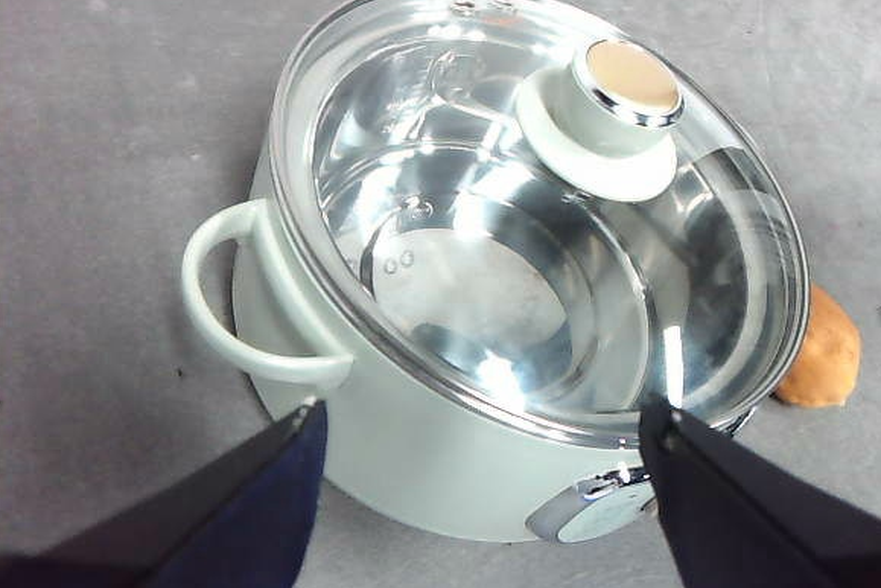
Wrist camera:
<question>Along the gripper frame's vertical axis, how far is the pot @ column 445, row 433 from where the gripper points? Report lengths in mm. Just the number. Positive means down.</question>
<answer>61</answer>
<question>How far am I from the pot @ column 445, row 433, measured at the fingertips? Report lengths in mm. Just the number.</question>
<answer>109</answer>
